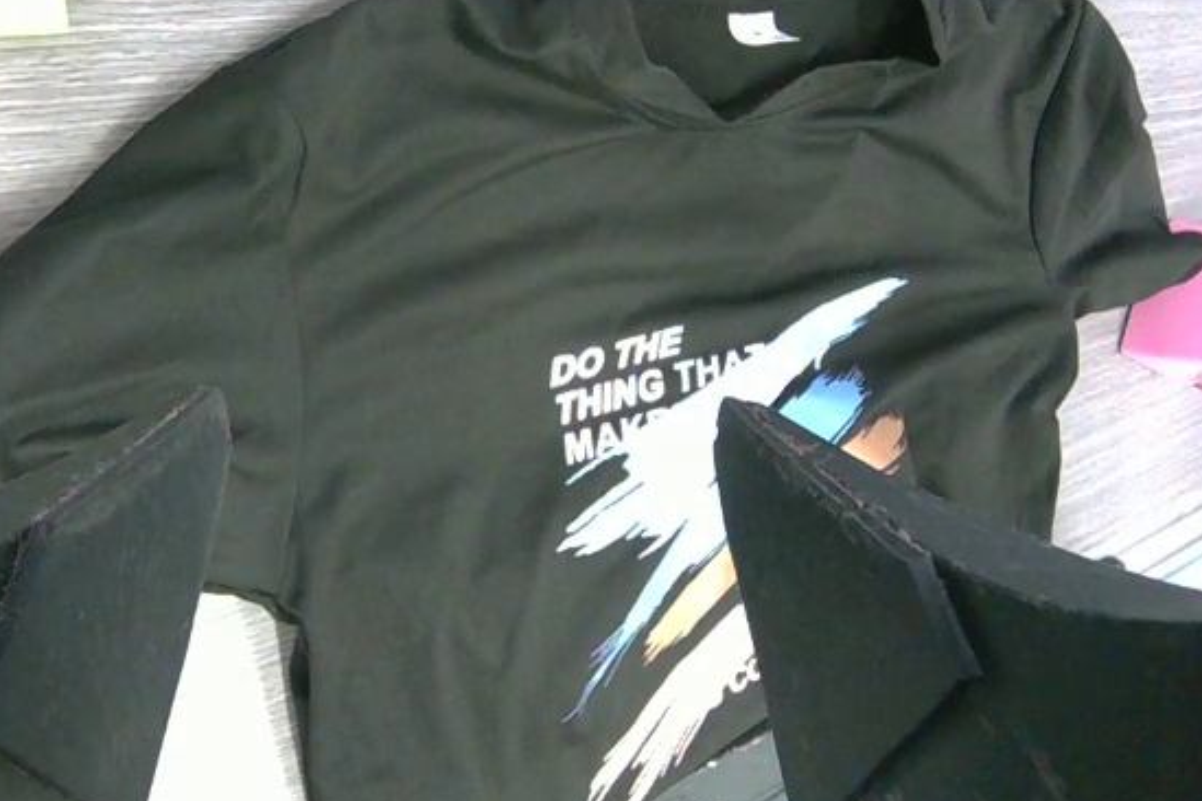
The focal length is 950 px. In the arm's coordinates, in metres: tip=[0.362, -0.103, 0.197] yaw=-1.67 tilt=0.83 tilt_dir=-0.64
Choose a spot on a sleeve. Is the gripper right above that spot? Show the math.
Sleeve: pixel (132, 307)
Where the gripper would land: (210, 262)
Gap right in the image ≈ -0.024 m
Gap up in the image ≈ -0.010 m
Image right, in the arm's axes = (cos(yaw), sin(yaw)) = (cos(-1.67), sin(-1.67)) = (-0.099, -0.995)
Image up, in the arm's axes = (-sin(yaw), cos(yaw)) = (0.995, -0.099)
Move = gap right · image right + gap up · image up = -0.024 · (-0.099, -0.995) + (-0.010) · (0.995, -0.099) = (-0.008, 0.025) m
New position = tip + move = (0.362, -0.103) + (-0.008, 0.025) = (0.354, -0.078) m
Distance to move = √((-0.008)² + 0.025²) = 0.026 m
Lined up (within 0.02 m)? 0.026 ≥ 0.02, so no
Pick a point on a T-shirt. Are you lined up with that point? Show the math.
T-shirt: pixel (596, 193)
Where the gripper would land: (210, 262)
Gap right in the image ≈ 0.156 m
Gap up in the image ≈ 0.012 m
Image right, in the arm's axes = (cos(yaw), sin(yaw)) = (cos(-1.67), sin(-1.67)) = (-0.099, -0.995)
Image up, in the arm's axes = (-sin(yaw), cos(yaw)) = (0.995, -0.099)
Move = gap right · image right + gap up · image up = 0.156 · (-0.099, -0.995) + 0.012 · (0.995, -0.099) = (-0.004, -0.156) m
New position = tip + move = (0.362, -0.103) + (-0.004, -0.156) = (0.358, -0.259) m
Distance to move = √((-0.004)² + (-0.156)²) = 0.156 m
Lined up (within 0.02 m)? 0.156 ≥ 0.02, so no
